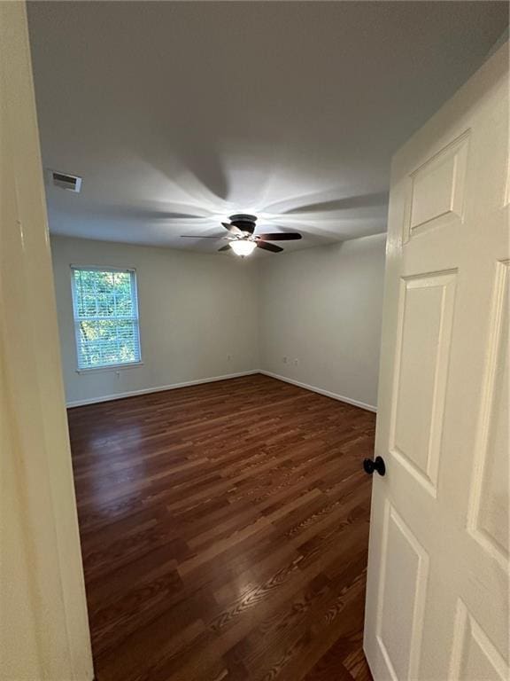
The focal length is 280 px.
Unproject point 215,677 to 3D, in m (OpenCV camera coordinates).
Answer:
(-0.16, 1.37, 1.13)

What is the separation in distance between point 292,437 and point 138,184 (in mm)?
2795

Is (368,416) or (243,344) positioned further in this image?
(243,344)

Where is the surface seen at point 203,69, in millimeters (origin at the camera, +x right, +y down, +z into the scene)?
(-202, -1053, 1074)

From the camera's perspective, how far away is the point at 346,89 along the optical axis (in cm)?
117

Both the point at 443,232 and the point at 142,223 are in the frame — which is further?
the point at 142,223

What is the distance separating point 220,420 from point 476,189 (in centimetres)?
341

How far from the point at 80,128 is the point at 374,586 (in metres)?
2.51

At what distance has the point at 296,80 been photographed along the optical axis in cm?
112

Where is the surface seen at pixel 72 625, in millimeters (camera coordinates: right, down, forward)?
(-429, 667, 647)

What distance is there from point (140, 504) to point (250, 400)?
7.73 ft

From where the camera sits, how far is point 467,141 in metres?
0.64

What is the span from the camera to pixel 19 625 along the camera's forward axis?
1.40 feet

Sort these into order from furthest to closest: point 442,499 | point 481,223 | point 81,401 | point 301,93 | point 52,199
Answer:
point 81,401 → point 52,199 → point 301,93 → point 442,499 → point 481,223

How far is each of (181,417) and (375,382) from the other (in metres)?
2.65

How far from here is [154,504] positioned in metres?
2.10

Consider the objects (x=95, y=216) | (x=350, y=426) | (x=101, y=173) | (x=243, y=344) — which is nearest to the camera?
(x=101, y=173)

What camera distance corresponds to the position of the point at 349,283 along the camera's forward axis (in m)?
4.01

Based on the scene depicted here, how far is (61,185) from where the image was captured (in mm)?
2072

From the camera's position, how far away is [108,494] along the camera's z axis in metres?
2.22

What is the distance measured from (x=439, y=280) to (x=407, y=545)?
82 cm

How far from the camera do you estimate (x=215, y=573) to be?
1556 millimetres

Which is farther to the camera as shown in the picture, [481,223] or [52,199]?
[52,199]
